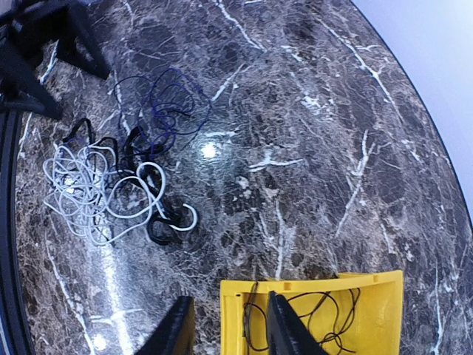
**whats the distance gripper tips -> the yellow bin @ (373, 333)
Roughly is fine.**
0.22 metres.

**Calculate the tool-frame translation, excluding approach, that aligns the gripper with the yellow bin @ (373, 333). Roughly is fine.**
Right: 0.15 metres and down: 0.15 metres.

